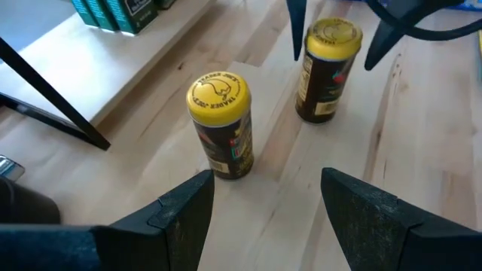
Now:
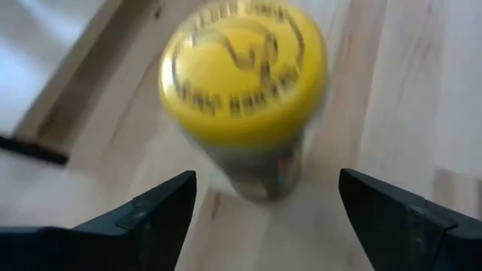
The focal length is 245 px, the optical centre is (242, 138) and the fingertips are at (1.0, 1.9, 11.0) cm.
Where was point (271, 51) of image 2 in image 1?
[228, 90]
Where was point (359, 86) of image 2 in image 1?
[294, 124]
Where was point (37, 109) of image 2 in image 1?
[100, 115]
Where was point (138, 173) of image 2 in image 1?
[152, 160]
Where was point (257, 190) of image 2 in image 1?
[223, 168]
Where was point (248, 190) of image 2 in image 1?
[219, 166]
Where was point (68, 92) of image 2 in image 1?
[118, 107]
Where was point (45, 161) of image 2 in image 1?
[95, 147]
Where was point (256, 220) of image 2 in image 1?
[222, 192]
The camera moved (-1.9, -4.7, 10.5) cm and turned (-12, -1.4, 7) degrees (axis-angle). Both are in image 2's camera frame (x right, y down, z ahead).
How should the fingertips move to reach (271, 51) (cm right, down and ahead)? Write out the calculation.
Same point in image 1: (228, 90)
Lens distortion: small
Corrected for the turn = (228, 90) rotated by (12, 1.4, -7) degrees = (224, 36)
Shift in x = 224 - 271 = -47 px
Pixels from centre = 224 - 242 = -18 px
Depth = (focal length * move right - pixels from centre * move ahead) / shift = (245 * (-1.9) - (-18) * 10.5) / (-47) = (-465.5 - (-189)) / (-47) = -276.5 / (-47) = 5.9 cm
Right of the camera = (x - centre x) * depth / focal length = (271 - 242) * 5.9 / 245 = 0.7 cm
Down from the camera = (y - centre y) * depth / focal length = (51 - 138) * 5.9 / 245 = -2.1 cm
From the fingertips = (right, down, depth) - fingertips = (0.7, -2.1, 5.9) - (1.0, 1.9, 11.0) = (-0.3, -4.0, -5.1) cm
Between the fingers? no
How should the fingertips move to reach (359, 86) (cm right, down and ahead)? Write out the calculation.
Same point in image 1: (294, 124)
Lens distortion: small
Corrected for the turn = (294, 124) rotated by (12, 1.4, -7) degrees = (297, 64)
Shift in x = 297 - 359 = -62 px
Pixels from centre = 297 - 242 = 55 px
Depth = (focal length * move right - pixels from centre * move ahead) / shift = (245 * (-1.9) - 55 * 10.5) / (-62) = (-465.5 - 577.5) / (-62) = -1043 / (-62) = 16.8 cm
Right of the camera = (x - centre x) * depth / focal length = (359 - 242) * 16.8 / 245 = 8.0 cm
Down from the camera = (y - centre y) * depth / focal length = (86 - 138) * 16.8 / 245 = -3.6 cm
From the fingertips = (right, down, depth) - fingertips = (8.0, -3.6, 16.8) - (1.0, 1.9, 11.0) = (7.0, -5.5, 5.8) cm
Between the fingers? no
